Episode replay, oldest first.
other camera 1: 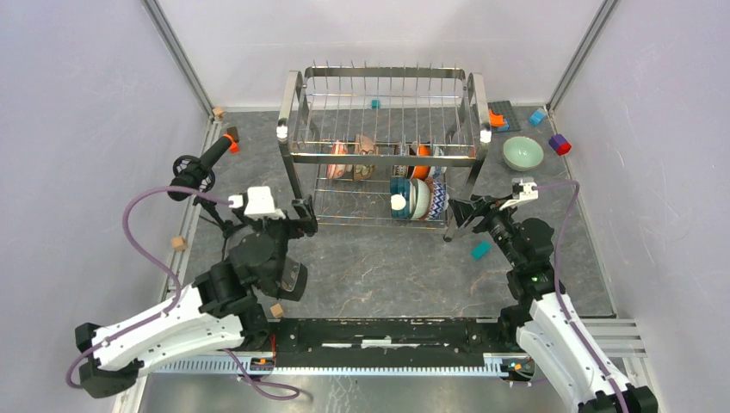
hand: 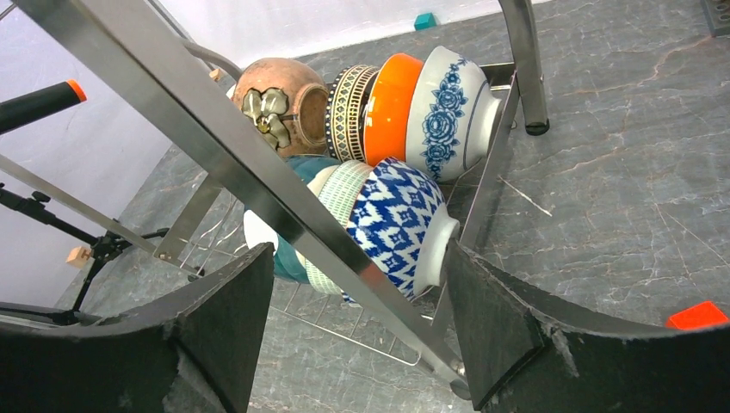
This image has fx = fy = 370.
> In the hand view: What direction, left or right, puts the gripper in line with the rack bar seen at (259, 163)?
left
